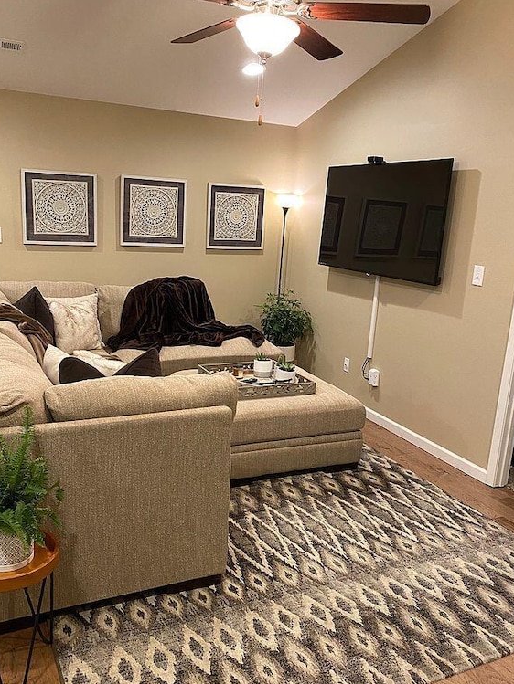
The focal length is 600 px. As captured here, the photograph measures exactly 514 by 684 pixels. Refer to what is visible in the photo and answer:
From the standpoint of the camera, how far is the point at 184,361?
4.61m

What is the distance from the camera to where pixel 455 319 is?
385cm

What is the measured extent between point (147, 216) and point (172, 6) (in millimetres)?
1914

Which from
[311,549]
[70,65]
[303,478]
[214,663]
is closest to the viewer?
[214,663]

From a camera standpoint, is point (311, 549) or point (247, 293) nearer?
point (311, 549)

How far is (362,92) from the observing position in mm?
4656

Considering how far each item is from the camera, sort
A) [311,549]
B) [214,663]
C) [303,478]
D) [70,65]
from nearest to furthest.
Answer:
[214,663] < [311,549] < [303,478] < [70,65]

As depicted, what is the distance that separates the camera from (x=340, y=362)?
5.11 meters

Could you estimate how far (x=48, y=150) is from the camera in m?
4.77

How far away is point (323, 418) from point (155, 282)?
2.11m

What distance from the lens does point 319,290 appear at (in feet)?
17.6

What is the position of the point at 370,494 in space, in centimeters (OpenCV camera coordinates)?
(65, 87, 342)

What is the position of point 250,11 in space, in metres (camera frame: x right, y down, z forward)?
(-0.03, -1.34, 2.44)

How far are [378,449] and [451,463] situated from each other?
0.48 m

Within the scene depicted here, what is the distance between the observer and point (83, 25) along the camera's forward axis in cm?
365

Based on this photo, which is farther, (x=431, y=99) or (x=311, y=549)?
(x=431, y=99)

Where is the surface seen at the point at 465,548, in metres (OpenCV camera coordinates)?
(1.01, 1.00, 2.94)

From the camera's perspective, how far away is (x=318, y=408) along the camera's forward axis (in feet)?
11.5

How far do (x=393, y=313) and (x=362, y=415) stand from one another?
3.47ft

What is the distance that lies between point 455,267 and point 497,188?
0.55m

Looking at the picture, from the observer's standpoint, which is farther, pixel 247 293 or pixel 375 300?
pixel 247 293

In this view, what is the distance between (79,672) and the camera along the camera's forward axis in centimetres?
197

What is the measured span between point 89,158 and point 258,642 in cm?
402
